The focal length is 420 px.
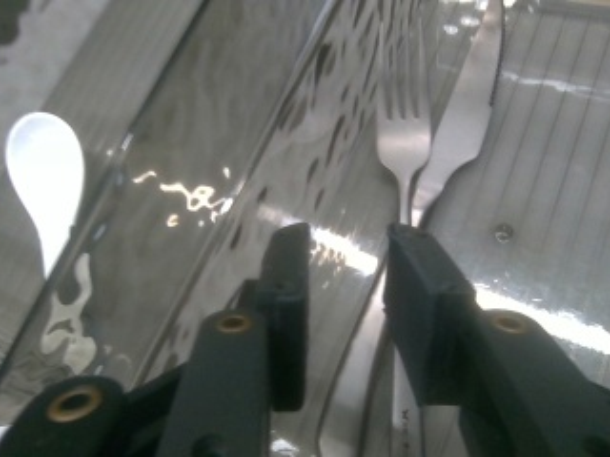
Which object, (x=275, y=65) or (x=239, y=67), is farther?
(x=275, y=65)

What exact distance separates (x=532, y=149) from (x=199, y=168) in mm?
145

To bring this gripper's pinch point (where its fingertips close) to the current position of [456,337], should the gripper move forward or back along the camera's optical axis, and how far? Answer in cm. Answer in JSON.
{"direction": "back", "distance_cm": 3.5}

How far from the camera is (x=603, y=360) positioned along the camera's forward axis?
0.149 meters

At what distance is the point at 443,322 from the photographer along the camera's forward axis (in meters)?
0.076

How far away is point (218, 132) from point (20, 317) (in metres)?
0.143

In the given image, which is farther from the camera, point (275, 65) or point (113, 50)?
point (113, 50)

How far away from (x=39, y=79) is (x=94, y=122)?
47mm

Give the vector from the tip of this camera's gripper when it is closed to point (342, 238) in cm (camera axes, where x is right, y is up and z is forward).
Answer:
(0.6, 0.2, 7.4)

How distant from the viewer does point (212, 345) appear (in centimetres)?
6.7

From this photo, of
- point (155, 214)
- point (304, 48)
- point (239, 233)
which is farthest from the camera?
point (304, 48)

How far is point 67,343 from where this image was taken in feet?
0.443

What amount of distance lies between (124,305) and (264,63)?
0.396ft

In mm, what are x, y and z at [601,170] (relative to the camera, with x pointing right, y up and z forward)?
(125, 25, 171)

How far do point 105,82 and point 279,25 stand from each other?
0.123 meters

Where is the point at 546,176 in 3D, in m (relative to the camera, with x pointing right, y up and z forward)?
(0.104, 0.023, 0.175)

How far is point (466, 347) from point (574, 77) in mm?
175

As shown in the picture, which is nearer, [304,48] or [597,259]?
[597,259]

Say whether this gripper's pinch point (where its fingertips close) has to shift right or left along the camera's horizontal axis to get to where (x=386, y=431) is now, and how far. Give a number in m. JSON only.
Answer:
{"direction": "right", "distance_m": 0.020}

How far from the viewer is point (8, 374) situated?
0.387 ft

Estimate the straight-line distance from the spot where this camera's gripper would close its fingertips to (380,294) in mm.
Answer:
70

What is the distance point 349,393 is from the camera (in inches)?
6.48

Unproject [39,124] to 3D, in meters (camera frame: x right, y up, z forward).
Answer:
(-0.139, 0.054, 0.217)

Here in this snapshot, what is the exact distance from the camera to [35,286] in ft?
0.709

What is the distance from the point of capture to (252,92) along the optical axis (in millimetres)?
190

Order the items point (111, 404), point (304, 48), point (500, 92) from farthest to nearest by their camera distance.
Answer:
point (304, 48)
point (500, 92)
point (111, 404)

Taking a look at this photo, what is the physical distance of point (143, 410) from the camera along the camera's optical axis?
0.064m
